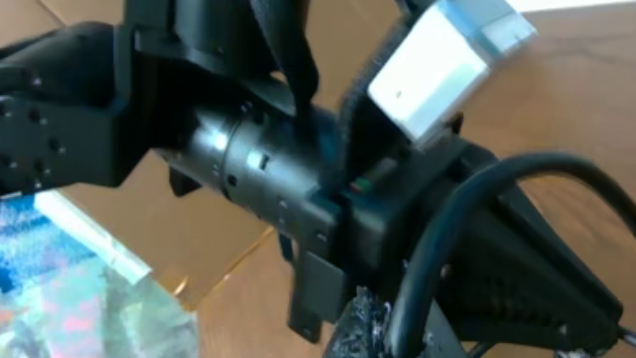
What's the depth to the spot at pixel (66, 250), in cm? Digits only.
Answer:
95
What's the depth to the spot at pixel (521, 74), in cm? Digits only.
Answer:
76
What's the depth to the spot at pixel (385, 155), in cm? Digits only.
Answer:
20
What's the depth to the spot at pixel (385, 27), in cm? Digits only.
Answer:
95
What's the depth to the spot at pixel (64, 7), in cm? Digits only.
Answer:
85
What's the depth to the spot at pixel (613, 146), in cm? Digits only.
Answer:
50
